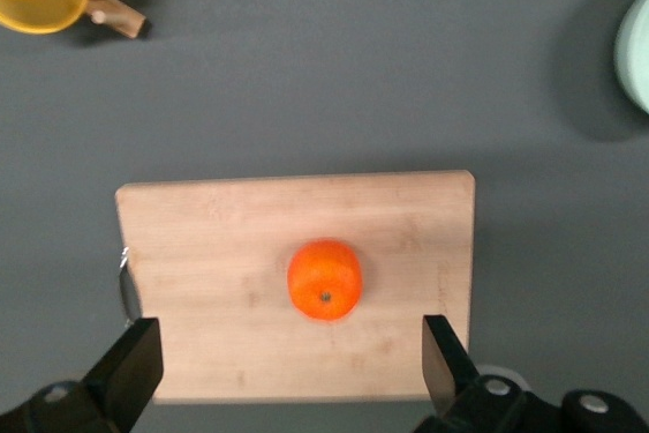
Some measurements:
In actual dimensions, is the board near (211, 245) or the orange near (324, 271) shorter in length?
Answer:
the orange
Picture the camera frozen in place: which way must the board near (211, 245) move to reach the horizontal centre of the image?
Answer:
right
The board near (211, 245) is fixed in place; which horizontal direction should the orange near (324, 271) be shifted to reach it?
Answer:
left
